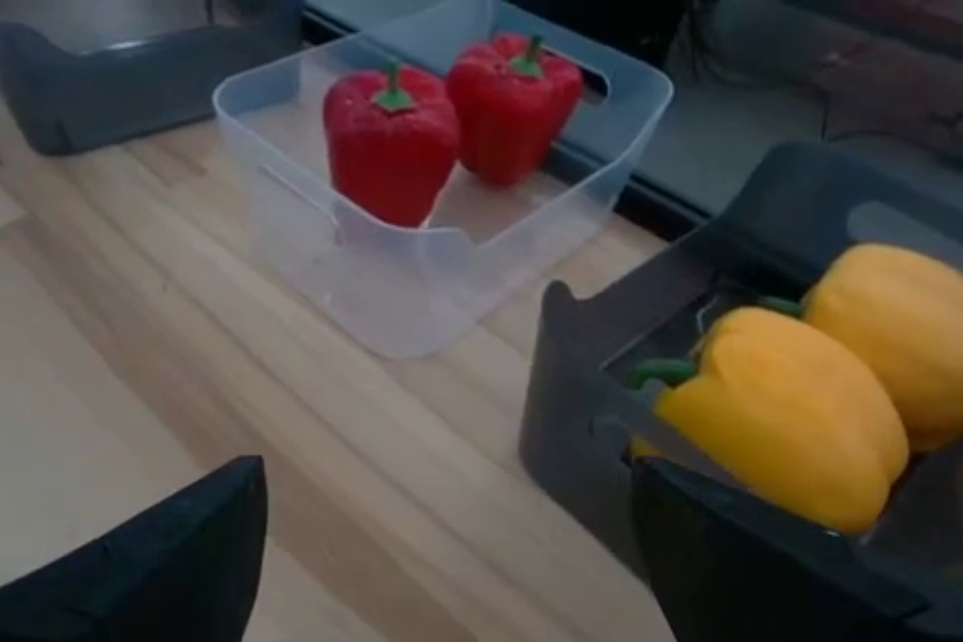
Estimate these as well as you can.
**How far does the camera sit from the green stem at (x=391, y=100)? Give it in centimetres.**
It's roughly 31.1 cm from the lens.

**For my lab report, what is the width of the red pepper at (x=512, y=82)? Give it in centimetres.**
Best guess: 6.6 cm.

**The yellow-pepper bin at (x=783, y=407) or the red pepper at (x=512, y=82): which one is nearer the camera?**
That would be the yellow-pepper bin.

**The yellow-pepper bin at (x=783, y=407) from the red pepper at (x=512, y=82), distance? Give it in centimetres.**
Around 21.2 cm.

